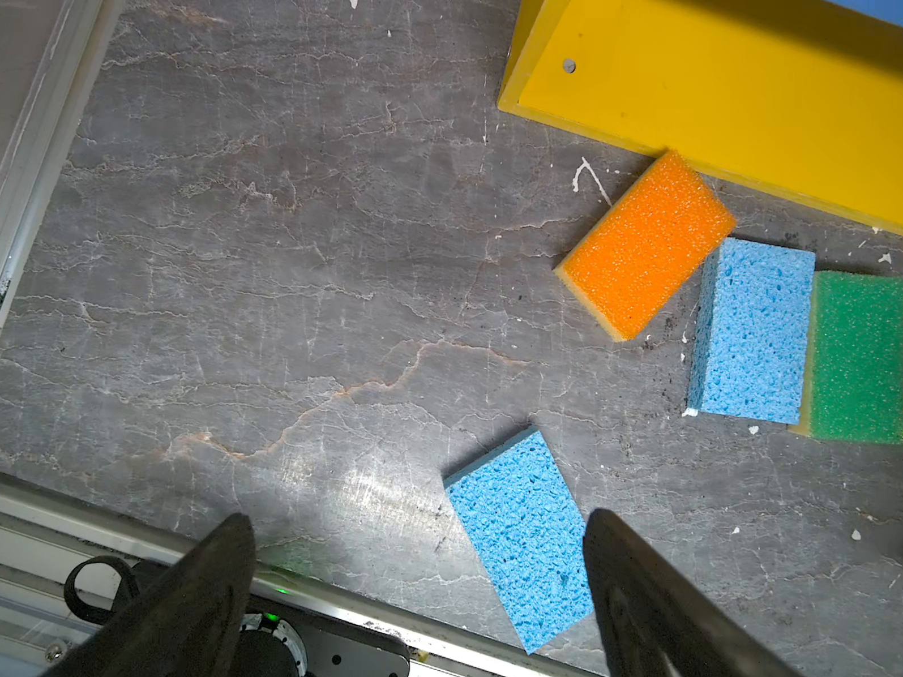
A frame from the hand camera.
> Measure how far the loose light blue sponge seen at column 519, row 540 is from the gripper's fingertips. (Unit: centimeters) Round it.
20 centimetres in a straight line.
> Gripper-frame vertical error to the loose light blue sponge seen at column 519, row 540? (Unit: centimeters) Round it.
You'd move 15 centimetres down.
